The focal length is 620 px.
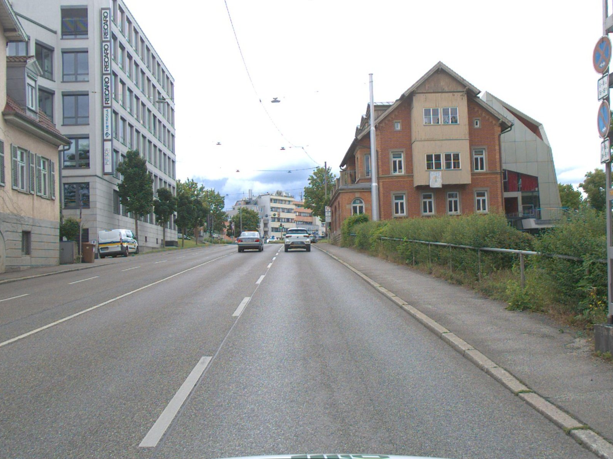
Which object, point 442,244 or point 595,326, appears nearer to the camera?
point 595,326

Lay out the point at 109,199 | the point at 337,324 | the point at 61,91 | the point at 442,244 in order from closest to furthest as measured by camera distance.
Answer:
the point at 337,324
the point at 442,244
the point at 61,91
the point at 109,199

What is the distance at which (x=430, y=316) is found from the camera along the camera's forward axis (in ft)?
33.1

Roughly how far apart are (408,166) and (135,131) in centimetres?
2898

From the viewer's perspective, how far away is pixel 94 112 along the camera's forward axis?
165ft

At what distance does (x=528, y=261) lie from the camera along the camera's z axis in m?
11.0

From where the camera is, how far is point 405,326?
31.8 ft

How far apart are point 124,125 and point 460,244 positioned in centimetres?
5048

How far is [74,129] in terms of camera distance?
50248 mm

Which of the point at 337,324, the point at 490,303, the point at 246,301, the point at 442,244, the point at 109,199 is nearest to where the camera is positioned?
the point at 337,324

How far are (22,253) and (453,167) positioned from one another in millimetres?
33574

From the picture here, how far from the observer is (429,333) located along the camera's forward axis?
8.87 meters

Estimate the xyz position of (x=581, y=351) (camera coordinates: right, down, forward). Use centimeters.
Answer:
(311, 132, 701)

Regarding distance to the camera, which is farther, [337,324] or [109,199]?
[109,199]

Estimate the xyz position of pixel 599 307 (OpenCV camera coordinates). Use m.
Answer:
(3.97, 1.01, 8.38)

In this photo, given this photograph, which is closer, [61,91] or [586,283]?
[586,283]

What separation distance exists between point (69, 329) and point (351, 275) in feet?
36.0

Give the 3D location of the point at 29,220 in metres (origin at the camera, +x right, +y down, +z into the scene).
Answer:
(-12.19, -0.37, 27.23)

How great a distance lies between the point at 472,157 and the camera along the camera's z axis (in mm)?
50949

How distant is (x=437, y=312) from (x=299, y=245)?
30.4 meters

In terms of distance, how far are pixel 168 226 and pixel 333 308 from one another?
69.0m

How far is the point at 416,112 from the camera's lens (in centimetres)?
4970

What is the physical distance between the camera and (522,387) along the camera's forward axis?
595 cm
